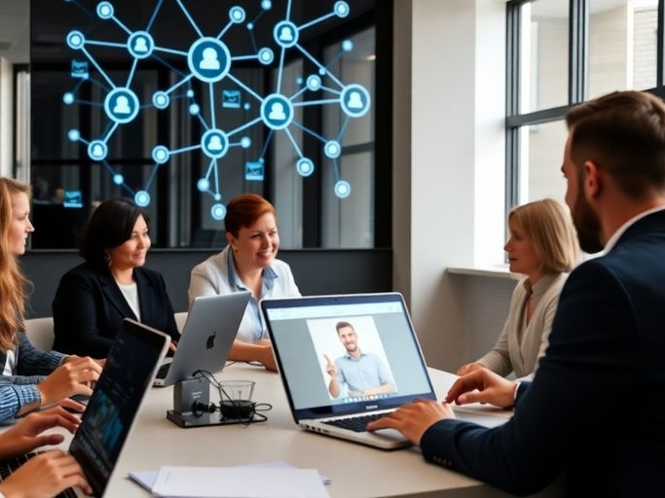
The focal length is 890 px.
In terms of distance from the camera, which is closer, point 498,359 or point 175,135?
point 498,359

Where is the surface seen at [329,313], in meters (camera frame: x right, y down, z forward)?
(-0.01, 0.16, 2.18)

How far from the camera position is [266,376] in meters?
2.81

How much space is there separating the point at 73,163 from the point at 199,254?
871 mm

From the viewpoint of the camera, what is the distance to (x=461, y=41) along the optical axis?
5.48 meters

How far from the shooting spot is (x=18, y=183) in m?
2.91

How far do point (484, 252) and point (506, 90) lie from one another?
1.02 m

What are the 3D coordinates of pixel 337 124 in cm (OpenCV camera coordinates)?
(3, -76, 545)

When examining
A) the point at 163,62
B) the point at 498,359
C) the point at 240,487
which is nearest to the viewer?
the point at 240,487

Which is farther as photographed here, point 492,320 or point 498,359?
point 492,320

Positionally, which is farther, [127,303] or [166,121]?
[166,121]

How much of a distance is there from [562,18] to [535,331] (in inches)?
111

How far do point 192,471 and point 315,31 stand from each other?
13.4 ft

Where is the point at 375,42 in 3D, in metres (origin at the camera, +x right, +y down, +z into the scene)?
(0.26, -1.29, 5.55)

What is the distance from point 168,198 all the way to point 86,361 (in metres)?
2.94

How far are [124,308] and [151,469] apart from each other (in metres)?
1.88

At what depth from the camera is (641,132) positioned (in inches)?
67.9

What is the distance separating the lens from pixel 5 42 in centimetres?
486

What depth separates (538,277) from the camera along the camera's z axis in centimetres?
315

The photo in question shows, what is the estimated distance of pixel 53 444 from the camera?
5.81 feet

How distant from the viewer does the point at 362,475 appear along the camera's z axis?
1.69 meters

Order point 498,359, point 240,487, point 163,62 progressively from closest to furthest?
point 240,487, point 498,359, point 163,62

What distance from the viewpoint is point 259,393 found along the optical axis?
2511mm
